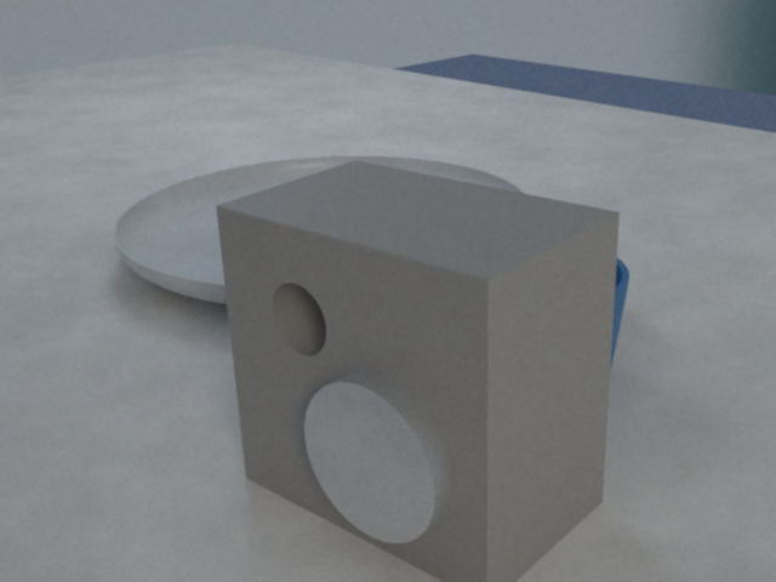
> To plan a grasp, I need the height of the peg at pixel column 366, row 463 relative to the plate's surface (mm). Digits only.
9
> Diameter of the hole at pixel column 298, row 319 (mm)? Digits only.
21
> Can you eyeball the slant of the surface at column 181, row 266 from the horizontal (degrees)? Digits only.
0
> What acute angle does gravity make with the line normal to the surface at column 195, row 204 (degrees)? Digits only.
32
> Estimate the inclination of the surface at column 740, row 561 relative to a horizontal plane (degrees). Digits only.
0
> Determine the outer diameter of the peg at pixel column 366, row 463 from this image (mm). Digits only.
46
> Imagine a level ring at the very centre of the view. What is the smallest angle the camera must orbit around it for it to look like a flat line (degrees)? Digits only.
23
